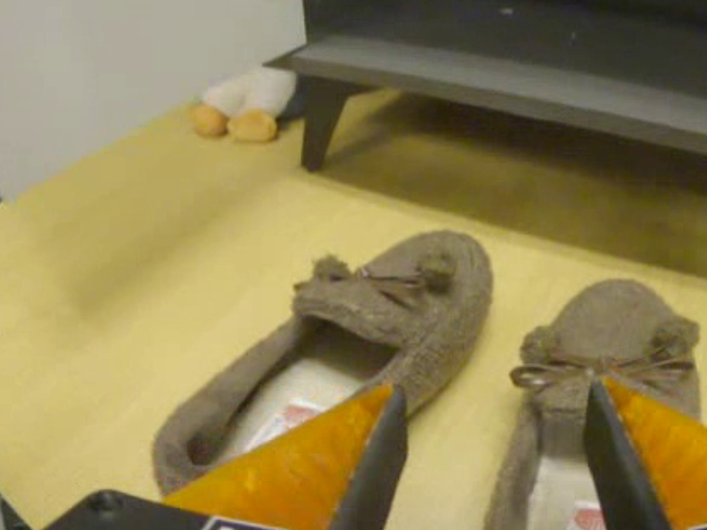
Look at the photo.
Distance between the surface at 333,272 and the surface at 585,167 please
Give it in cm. Approximately 26.3 centimeters.
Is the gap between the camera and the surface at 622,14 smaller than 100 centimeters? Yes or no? yes
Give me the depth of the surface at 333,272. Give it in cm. Somewhere near 26.5 centimeters.
